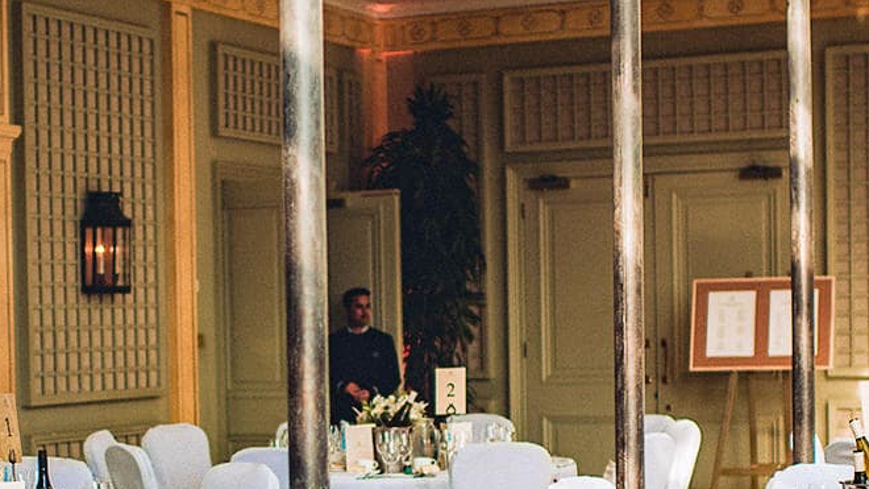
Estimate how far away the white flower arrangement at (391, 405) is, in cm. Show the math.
Edges: (357, 415), (426, 407)
True span ≈ 35.2 cm
Apparent span = √((426 - 357)² + (415 - 407)²) = 69 px
Focal length ≈ 1760 px
Distance from the camera = focal length × true span / apparent span = 1760 × 35.2 / 69 = 897.9 cm
